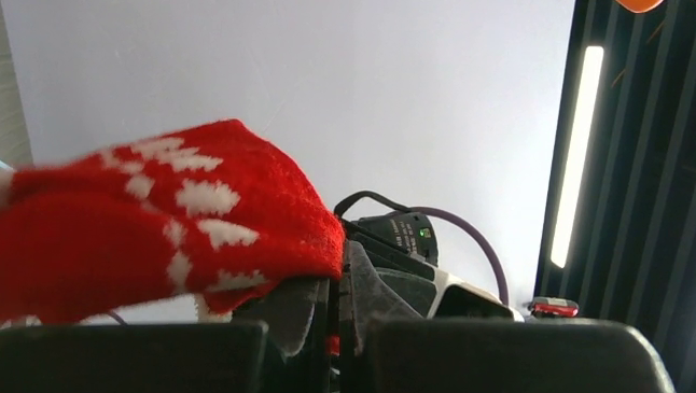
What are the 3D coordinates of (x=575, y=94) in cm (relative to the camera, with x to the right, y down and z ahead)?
(125.5, -56.5, 256.3)

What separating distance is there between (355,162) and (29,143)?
0.506m

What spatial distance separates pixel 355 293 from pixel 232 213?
0.122 feet

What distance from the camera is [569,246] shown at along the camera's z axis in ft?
9.052

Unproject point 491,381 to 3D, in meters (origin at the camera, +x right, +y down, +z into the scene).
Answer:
(0.010, 0.013, 0.032)

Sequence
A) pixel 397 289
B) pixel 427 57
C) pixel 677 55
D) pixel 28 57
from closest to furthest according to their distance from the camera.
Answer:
pixel 397 289, pixel 28 57, pixel 427 57, pixel 677 55

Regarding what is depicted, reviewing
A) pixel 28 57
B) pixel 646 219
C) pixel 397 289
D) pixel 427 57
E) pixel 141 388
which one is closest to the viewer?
pixel 141 388

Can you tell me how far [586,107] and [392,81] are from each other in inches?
85.07

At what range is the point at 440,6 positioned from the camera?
78.3cm

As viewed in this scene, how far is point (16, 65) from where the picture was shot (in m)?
0.638

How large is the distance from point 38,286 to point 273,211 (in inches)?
2.12

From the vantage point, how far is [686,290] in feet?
6.368

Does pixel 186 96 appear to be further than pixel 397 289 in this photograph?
Yes

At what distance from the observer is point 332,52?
0.763m

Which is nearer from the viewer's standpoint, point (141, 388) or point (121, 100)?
point (141, 388)

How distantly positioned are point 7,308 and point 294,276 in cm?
6.4

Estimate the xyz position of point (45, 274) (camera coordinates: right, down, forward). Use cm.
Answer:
(-6.6, 1.7, 10.0)

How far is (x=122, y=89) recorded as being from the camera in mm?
694

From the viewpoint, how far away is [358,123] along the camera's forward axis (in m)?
0.813

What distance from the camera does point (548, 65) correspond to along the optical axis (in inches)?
34.36

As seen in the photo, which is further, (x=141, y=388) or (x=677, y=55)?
(x=677, y=55)

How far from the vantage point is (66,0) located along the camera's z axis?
635 millimetres

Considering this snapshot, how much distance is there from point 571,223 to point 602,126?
62.7 centimetres
